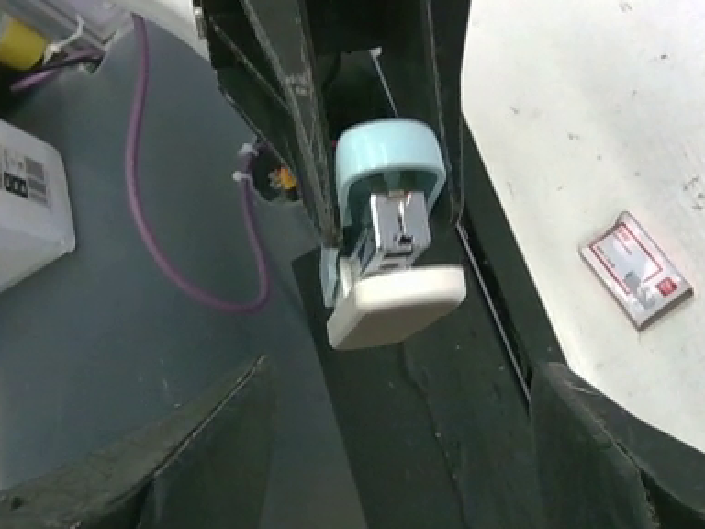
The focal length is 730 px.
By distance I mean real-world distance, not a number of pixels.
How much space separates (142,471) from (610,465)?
0.06 m

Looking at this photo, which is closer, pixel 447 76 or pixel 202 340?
pixel 447 76

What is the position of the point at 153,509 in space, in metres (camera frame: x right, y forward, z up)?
(-0.021, 0.080, -0.027)

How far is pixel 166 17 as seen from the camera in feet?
1.56

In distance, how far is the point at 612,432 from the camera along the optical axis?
3.86 inches

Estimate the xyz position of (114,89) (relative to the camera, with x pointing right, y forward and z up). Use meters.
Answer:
(-0.245, 0.776, 0.181)

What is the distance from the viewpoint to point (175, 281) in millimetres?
645

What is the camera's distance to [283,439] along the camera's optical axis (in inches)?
21.24

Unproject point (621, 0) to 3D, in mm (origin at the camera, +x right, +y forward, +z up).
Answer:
(194, 509, 190)

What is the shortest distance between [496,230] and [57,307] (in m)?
0.44

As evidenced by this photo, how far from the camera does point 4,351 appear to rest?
2.410ft

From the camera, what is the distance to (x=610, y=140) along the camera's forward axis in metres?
0.48

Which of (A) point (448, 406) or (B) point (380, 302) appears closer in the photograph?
(B) point (380, 302)

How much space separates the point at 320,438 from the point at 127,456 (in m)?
0.44

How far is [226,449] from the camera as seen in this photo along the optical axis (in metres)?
0.11

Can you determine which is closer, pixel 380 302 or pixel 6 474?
pixel 380 302

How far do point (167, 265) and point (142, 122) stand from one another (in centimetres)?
17.2

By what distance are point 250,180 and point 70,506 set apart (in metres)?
0.57

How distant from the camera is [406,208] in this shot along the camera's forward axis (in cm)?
19.0

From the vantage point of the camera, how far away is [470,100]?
1.801 ft

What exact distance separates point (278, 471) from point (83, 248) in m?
0.32

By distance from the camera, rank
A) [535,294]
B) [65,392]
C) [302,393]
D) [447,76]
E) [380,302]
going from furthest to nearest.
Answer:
[65,392] > [302,393] > [535,294] > [447,76] > [380,302]

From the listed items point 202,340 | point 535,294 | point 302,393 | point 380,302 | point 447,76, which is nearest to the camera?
point 380,302
